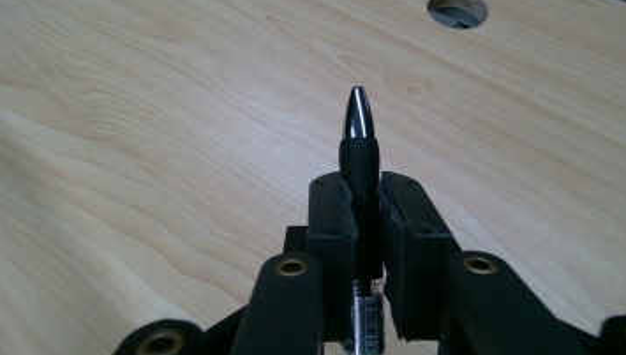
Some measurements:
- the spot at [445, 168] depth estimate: 239 millimetres
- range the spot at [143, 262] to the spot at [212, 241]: 40 millimetres
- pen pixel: [360, 154]
